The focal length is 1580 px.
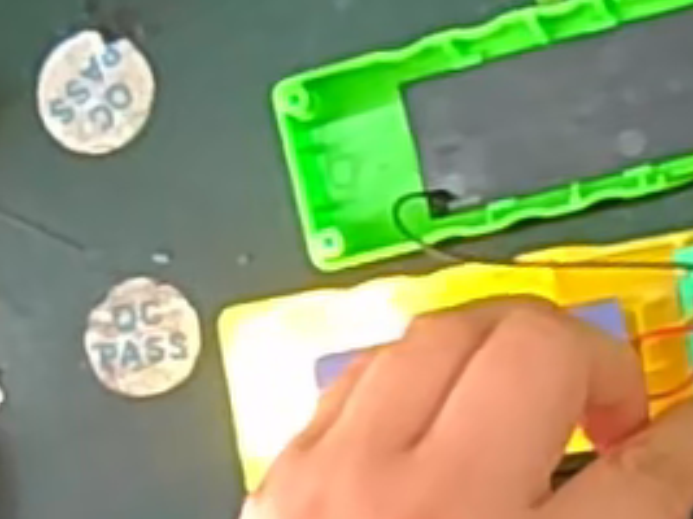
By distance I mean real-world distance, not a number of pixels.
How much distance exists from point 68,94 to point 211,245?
48mm

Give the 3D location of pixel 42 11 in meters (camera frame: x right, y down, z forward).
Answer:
(-0.069, -0.057, 0.373)

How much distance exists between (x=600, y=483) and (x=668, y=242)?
7.1 cm

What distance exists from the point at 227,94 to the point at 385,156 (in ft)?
0.132

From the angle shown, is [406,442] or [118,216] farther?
[118,216]

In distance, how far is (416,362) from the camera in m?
0.270

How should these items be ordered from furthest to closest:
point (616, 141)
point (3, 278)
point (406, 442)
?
point (3, 278)
point (616, 141)
point (406, 442)

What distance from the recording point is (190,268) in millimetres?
365

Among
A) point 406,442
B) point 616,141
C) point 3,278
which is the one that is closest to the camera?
point 406,442

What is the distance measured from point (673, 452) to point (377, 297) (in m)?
0.089

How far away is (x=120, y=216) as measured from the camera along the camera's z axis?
368 millimetres

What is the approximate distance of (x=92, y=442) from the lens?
370mm

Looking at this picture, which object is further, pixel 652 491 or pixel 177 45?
pixel 177 45

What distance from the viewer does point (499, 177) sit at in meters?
0.342

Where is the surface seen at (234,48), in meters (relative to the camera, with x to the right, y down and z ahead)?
(-0.025, -0.048, 0.362)

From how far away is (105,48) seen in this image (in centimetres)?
37.0

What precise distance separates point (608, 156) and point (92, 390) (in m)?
0.130

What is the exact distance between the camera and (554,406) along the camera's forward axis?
263 mm

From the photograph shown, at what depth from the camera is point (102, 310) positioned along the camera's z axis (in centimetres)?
36.8

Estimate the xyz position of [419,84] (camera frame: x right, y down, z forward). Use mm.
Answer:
(16, -38, 346)

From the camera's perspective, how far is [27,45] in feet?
1.225
